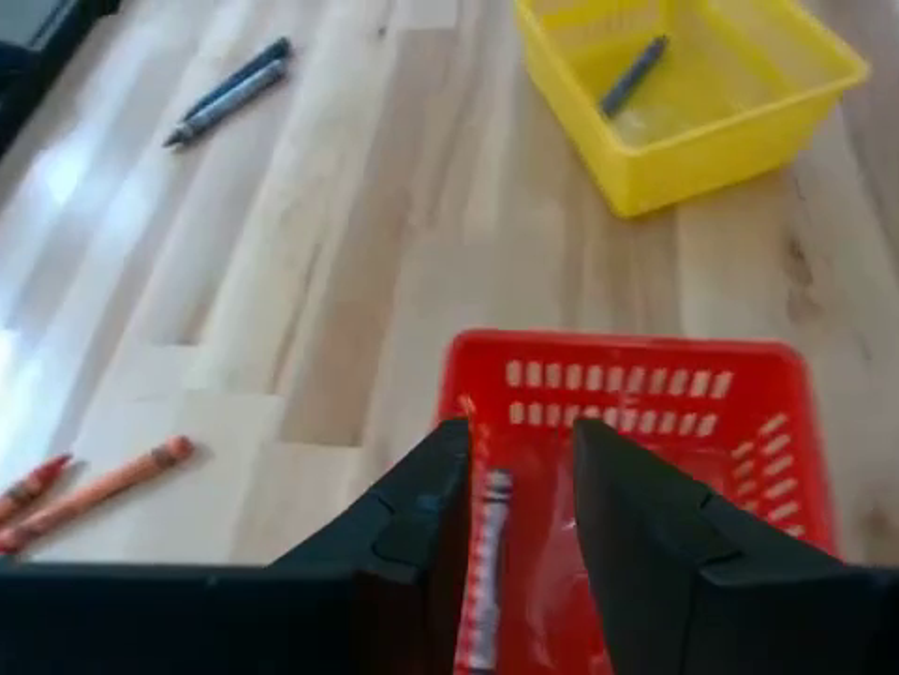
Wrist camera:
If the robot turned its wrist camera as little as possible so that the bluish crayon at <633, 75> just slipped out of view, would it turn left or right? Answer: left
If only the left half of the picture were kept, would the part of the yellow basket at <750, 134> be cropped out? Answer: yes
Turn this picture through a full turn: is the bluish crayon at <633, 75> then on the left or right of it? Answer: right
